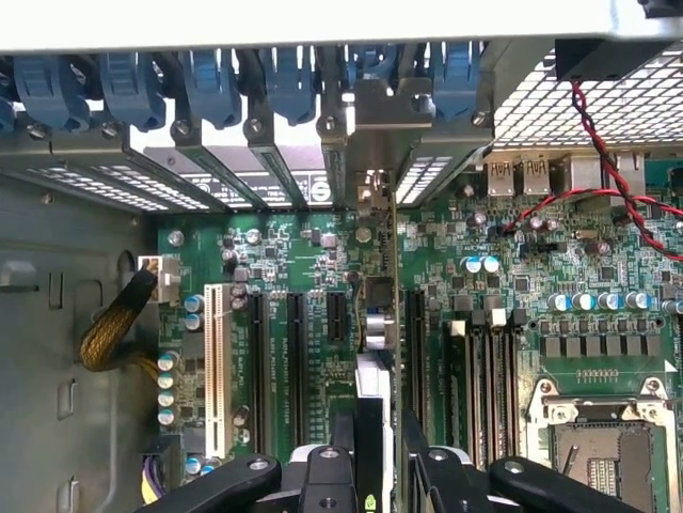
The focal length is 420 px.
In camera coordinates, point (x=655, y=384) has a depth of 218 millimeters.
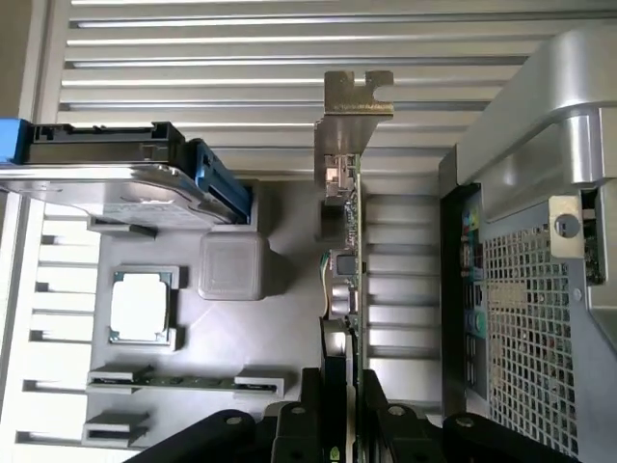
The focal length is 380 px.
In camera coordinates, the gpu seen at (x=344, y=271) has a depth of 146 millimeters.
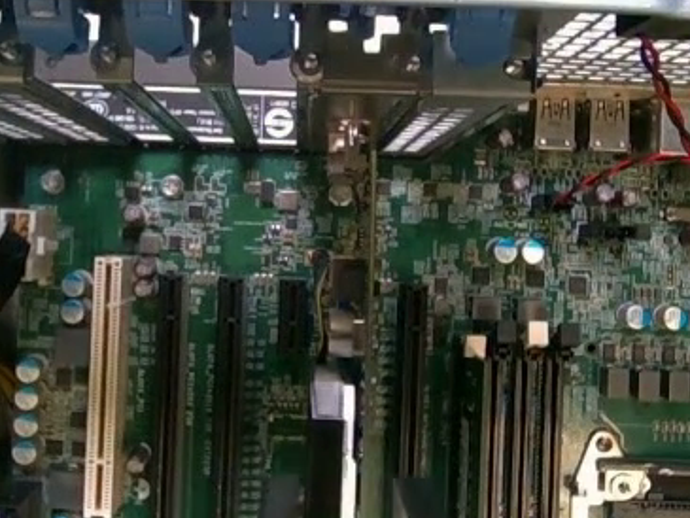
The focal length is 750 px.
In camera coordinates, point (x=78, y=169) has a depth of 253 millimeters.
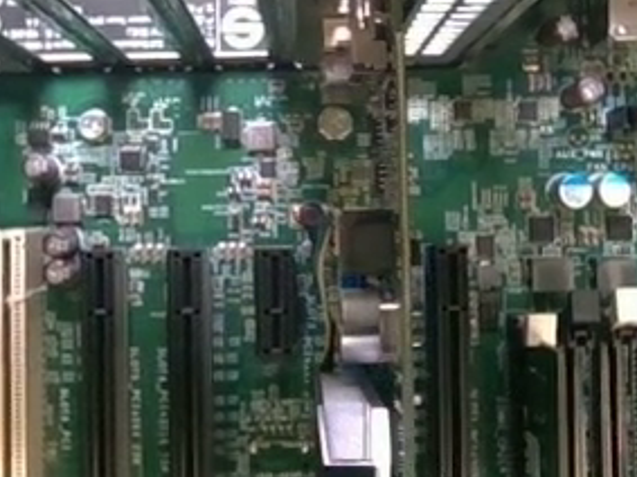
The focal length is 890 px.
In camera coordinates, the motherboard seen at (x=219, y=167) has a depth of 215 millimeters.
